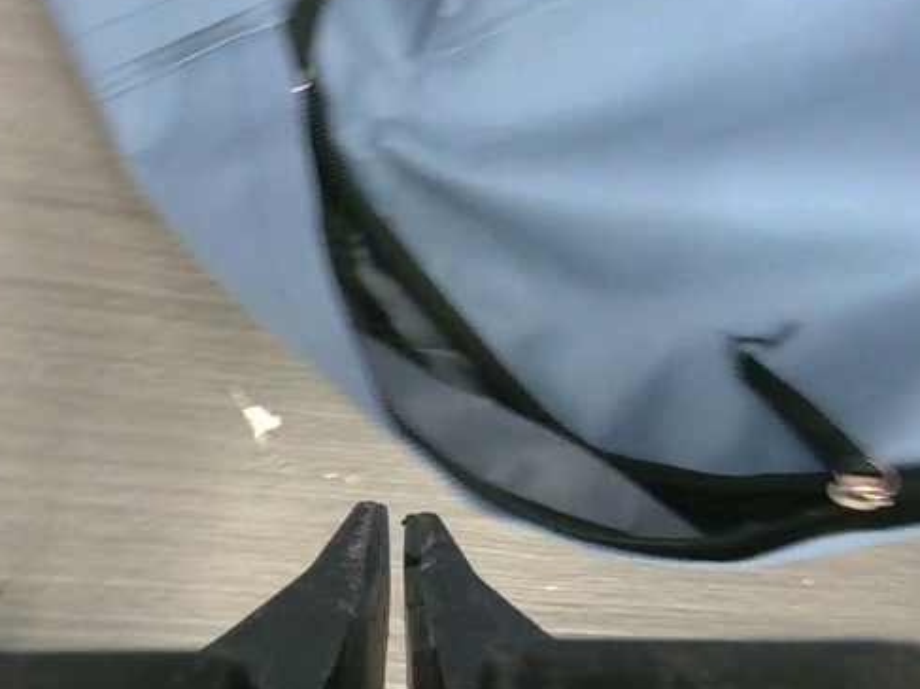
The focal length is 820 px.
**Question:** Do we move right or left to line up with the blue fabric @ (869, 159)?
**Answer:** Right.

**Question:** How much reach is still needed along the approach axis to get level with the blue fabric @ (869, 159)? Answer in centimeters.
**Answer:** 11.6 cm.

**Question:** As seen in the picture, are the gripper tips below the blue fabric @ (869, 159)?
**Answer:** Yes.

